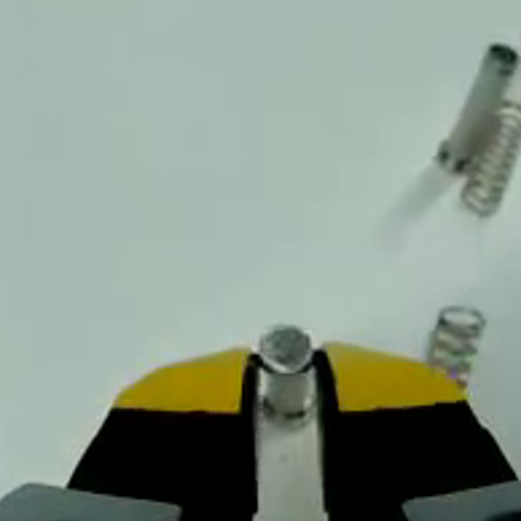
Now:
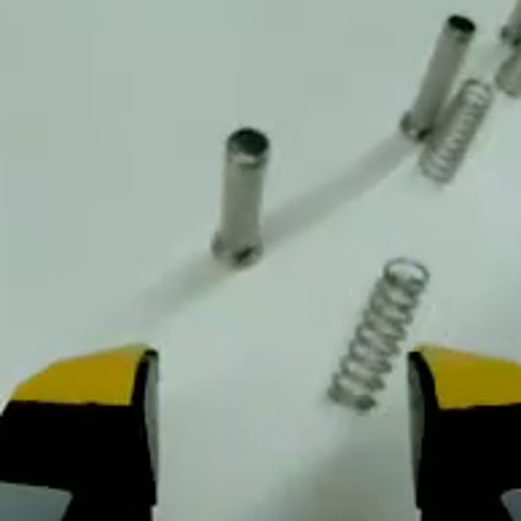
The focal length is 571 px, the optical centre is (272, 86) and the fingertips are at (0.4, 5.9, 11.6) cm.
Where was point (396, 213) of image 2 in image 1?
[442, 252]
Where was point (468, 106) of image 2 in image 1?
[504, 129]
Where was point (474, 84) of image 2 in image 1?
[507, 106]
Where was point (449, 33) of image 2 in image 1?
[490, 64]
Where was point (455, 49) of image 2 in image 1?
[497, 80]
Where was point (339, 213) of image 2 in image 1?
[384, 256]
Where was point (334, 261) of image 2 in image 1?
[383, 309]
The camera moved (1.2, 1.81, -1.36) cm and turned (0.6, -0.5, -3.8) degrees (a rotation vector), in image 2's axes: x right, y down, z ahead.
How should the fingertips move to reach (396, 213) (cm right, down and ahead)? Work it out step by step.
Match in image 1: (442, 252)
Lens distortion: too large to triangulate
Depth ~ 20.3 cm
Right of the camera ~ 4.6 cm
Down from the camera ~ 4.7 cm
Offset = (right, down, depth) - fingertips = (4.6, 4.7, 20.3) - (0.4, 5.9, 11.6) = (4.2, -1.2, 8.7) cm
Between the fingers? no
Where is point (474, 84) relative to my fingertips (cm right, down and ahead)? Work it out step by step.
Match in image 1: (507, 106)
Lens distortion: significant, but it mostly cancels in the depth
Corrected for the turn = (507, 106) rotated by (-0.6, 0.5, 3.8) degrees = (511, 128)
Disparity in y = 128 - 84 = 44 px
Pixels from centre = 128 - 86 = 42 px
Depth = (focal length * move down - pixels from centre * move ahead) / disparity = (571 * 1.81 - 42 * (-1.36)) / 44 = (1033.51 - (-57.12)) / 44 = 1090.63 / 44 = 24.8 cm
Right of the camera ~ 9.2 cm
Down from the camera ~ -0.1 cm
Offset = (right, down, depth) - fingertips = (9.2, -0.1, 24.8) - (0.4, 5.9, 11.6) = (8.8, -6.0, 13.2) cm
Between the fingers? no
